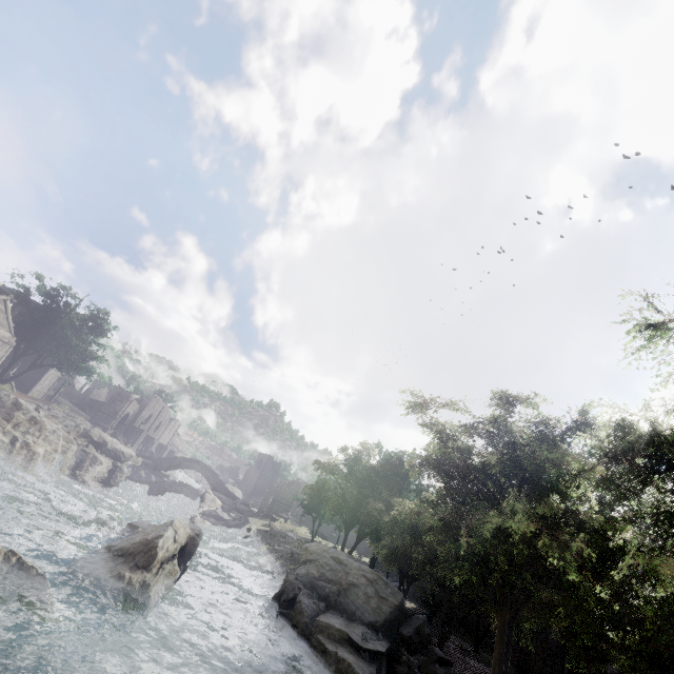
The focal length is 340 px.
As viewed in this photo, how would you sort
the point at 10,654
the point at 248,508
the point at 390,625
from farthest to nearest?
1. the point at 248,508
2. the point at 390,625
3. the point at 10,654

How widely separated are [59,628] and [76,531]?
989cm

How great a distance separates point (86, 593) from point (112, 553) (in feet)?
5.96

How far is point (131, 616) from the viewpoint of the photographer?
12.9 meters

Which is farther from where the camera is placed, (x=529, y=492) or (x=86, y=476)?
(x=86, y=476)

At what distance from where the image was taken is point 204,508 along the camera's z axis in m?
42.6

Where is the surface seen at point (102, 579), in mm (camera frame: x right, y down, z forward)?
(-8968, 9291, 12898)

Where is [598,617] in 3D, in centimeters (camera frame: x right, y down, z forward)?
(1003, 1076, 1292)

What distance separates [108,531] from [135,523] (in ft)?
4.31

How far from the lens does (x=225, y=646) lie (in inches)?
556

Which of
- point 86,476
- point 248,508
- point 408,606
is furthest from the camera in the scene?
point 248,508

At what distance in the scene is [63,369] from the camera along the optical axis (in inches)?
1480

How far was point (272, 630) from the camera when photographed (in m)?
16.6

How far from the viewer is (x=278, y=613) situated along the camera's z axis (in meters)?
17.1

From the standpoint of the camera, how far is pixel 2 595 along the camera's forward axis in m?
10.5

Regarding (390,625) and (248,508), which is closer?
(390,625)

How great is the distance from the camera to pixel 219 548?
28.4 meters

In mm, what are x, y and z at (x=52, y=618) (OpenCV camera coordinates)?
(-9820, 9711, 11617)

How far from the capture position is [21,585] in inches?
417

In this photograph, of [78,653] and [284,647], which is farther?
[284,647]

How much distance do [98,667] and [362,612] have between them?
39.8 feet

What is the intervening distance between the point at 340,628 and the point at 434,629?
1568 centimetres

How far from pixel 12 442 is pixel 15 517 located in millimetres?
10107
